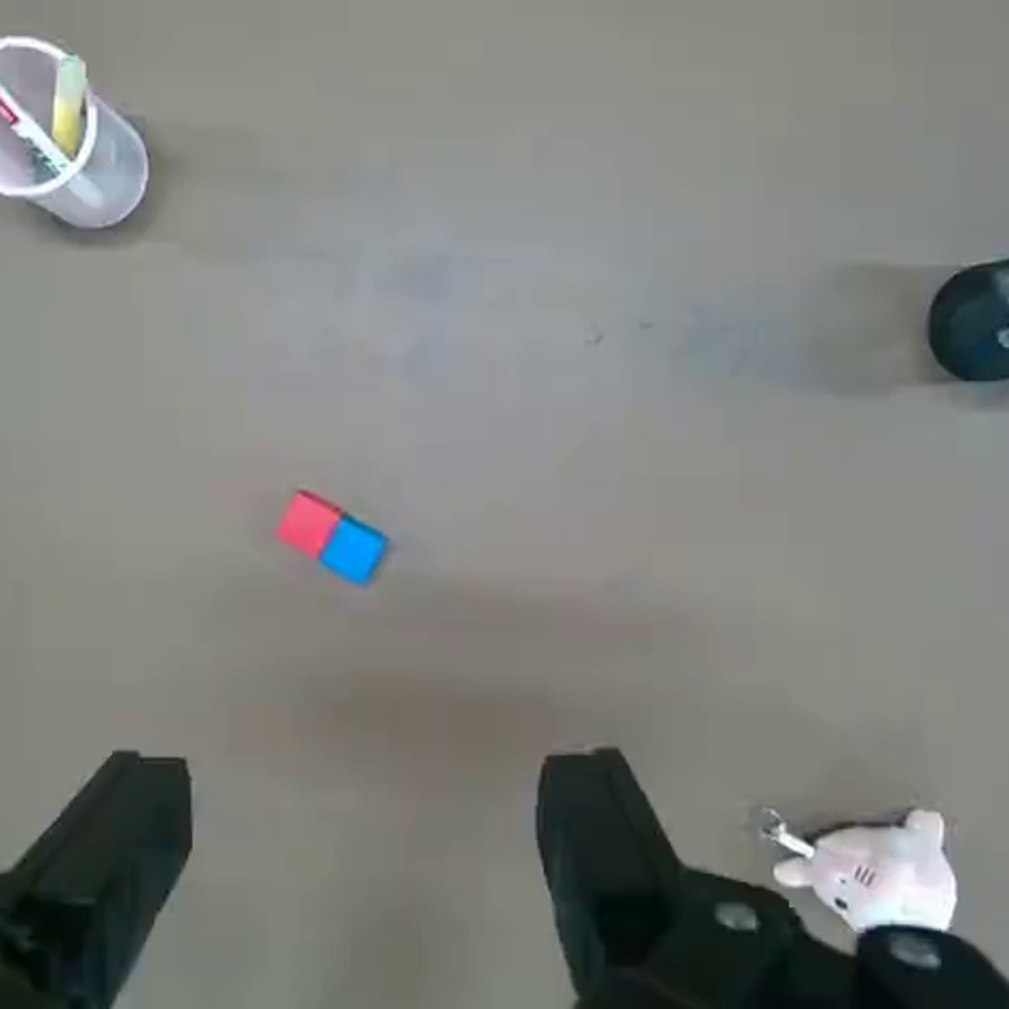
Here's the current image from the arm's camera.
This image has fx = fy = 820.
Q1. If this photo were mirrored left to right, would the red magnetic block seen at [312, 521] end up on the right half?
A1. Yes

Q2. If a robot used the blue magnetic block seen at [354, 553]'s position as its estimate of where the pink plush toy is, which way would that estimate be off in the image, right or left?
A2. Left

Q3. Should a person facing the camera turn right to look at the red magnetic block seen at [312, 521]?
A3. Yes

Q4. Sweeping the pink plush toy closer to the blue magnetic block seen at [354, 553]: fingers go on which side of the pink plush toy, right or left, in the camera view?
A4. Right

